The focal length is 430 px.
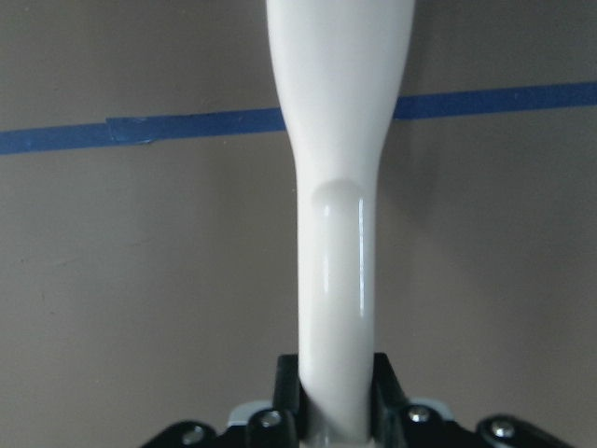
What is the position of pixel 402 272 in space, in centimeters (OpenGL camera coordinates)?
(4.8, -2.5, -21.2)

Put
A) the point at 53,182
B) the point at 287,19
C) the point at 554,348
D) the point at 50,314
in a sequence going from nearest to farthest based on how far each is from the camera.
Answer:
the point at 287,19
the point at 53,182
the point at 50,314
the point at 554,348

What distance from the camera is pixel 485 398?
248 millimetres

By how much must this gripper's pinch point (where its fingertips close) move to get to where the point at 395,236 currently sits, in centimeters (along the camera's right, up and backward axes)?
(3.3, 5.3, -4.5)

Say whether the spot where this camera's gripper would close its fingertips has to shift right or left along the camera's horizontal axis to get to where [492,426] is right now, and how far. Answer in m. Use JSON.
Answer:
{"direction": "right", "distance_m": 0.036}

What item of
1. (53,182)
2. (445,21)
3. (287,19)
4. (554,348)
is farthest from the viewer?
(554,348)

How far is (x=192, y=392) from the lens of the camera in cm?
23.8

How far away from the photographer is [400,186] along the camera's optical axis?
0.639 ft

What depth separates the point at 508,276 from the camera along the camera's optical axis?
0.709ft

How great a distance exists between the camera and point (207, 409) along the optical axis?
243mm

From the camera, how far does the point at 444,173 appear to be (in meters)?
0.19

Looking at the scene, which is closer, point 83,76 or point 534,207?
point 83,76

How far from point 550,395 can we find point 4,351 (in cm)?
30.2

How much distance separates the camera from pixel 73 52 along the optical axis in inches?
6.61

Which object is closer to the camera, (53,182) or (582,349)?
(53,182)

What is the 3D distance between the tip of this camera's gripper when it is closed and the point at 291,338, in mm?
69

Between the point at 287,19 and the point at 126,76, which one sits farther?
the point at 126,76

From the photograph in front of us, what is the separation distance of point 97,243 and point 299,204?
12.5 cm

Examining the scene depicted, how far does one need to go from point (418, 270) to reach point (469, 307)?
37 millimetres

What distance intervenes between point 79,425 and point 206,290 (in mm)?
119

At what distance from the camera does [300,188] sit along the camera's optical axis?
0.12 meters

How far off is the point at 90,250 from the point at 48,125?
0.193 feet

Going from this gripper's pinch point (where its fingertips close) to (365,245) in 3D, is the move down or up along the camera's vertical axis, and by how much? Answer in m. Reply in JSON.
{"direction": "up", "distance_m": 0.053}

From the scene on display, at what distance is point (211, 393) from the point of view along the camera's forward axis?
0.24m

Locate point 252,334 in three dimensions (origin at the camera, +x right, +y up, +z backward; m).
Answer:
(-0.027, -0.059, -0.224)

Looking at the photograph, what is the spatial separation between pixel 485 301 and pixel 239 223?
0.13 metres

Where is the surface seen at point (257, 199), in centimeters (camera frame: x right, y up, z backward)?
(-2.1, 1.0, -19.5)
